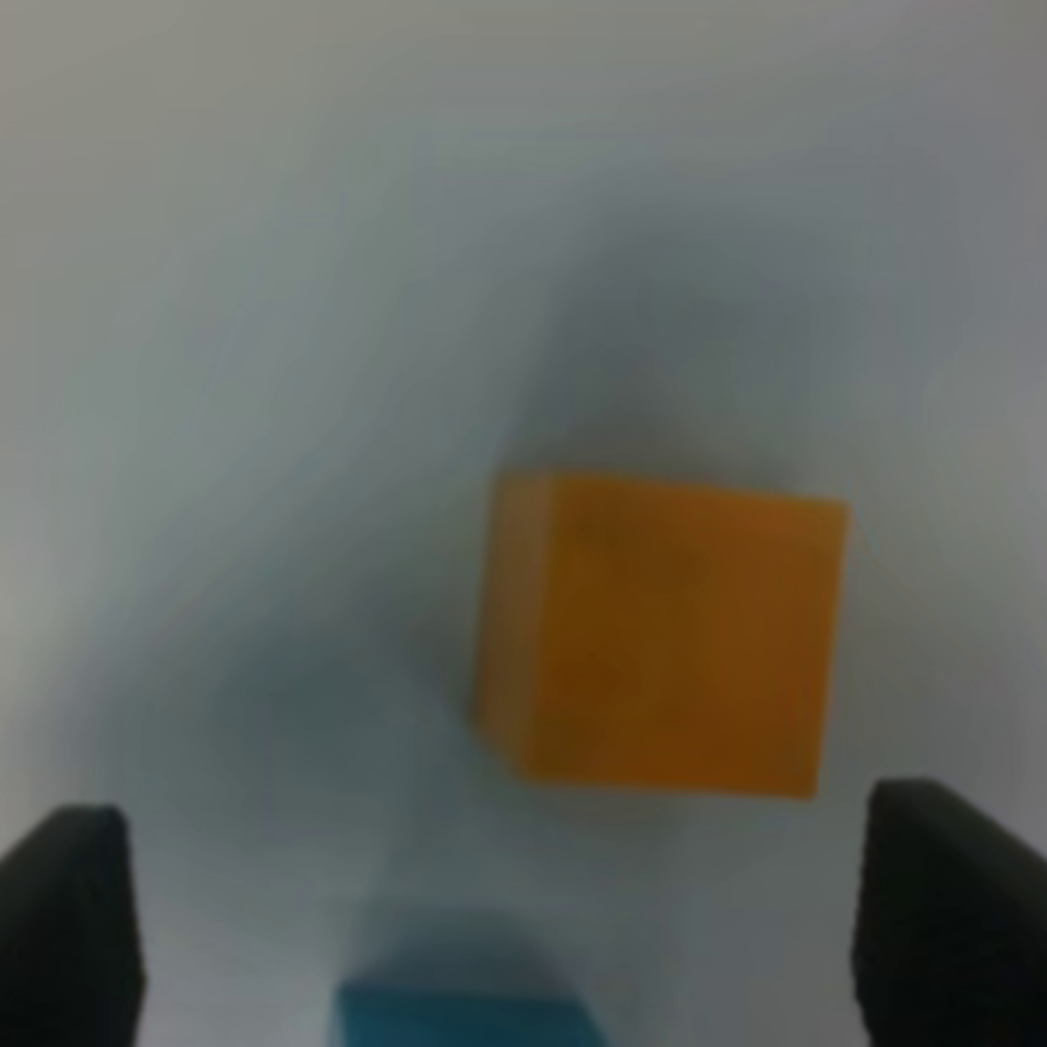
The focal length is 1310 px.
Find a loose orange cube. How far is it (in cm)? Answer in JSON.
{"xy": [664, 633], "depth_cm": 15.8}
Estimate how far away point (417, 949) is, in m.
0.195
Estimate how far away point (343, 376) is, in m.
0.195
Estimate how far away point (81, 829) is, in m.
0.108
